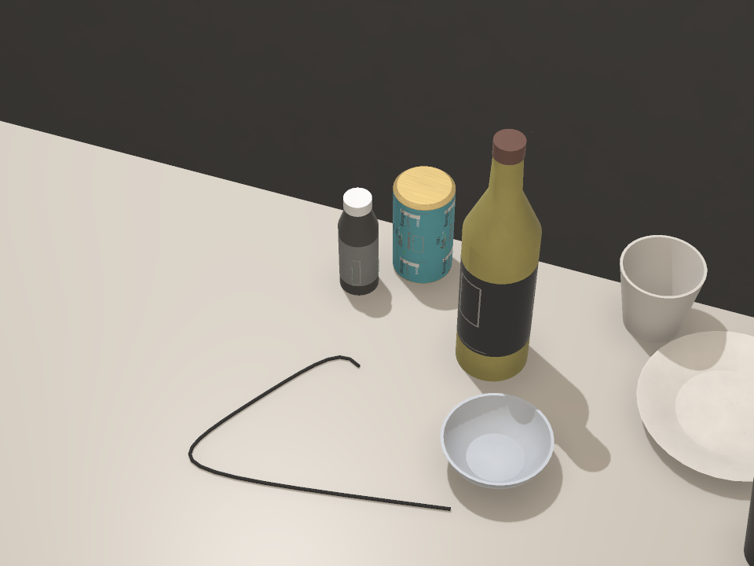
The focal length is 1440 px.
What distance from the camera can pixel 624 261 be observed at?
4.919 feet

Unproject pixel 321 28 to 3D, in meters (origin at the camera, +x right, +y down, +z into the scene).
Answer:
(-0.075, -0.346, 1.959)

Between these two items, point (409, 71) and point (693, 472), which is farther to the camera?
point (409, 71)

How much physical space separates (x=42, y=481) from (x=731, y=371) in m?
0.71

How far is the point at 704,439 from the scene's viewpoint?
1435 mm

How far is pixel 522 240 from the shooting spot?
1350 mm

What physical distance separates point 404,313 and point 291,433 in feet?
0.65

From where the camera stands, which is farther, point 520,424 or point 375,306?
point 375,306

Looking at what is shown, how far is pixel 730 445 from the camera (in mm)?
1430

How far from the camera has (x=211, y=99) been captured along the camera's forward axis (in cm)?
213.5

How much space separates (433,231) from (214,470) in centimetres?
34.1

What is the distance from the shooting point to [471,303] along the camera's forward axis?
1.42 meters

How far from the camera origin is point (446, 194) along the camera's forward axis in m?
1.50

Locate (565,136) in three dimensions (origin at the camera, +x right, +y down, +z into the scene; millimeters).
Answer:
(254, -198, 1941)

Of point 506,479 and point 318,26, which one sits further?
point 318,26

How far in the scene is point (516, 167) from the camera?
51.23 inches

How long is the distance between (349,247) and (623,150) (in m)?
0.56

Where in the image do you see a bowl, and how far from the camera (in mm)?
[497,440], 1435 mm
